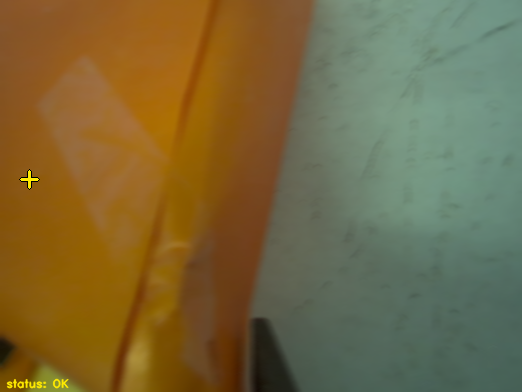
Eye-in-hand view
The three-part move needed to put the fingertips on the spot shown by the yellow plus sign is 6.5 cm left, 5.3 cm up and 1.0 cm forward.
